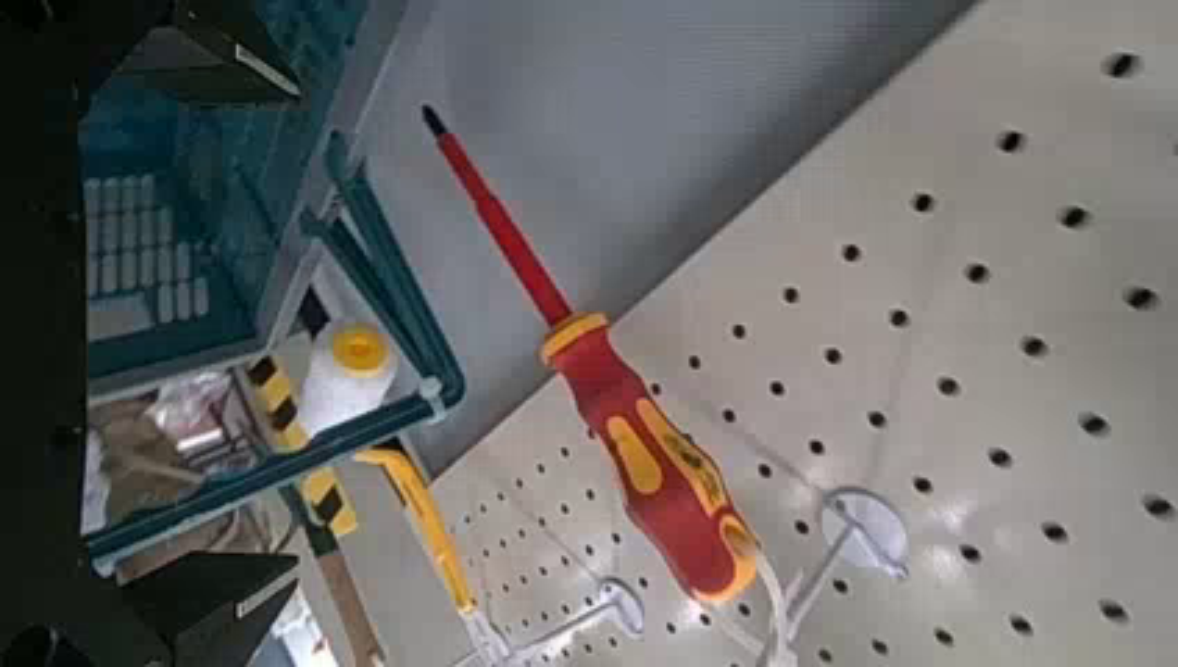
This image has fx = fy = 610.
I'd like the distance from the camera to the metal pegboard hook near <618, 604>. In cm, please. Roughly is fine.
36 cm
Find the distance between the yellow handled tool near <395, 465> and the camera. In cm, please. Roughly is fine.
33 cm
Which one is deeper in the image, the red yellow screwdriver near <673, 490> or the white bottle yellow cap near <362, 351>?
The white bottle yellow cap
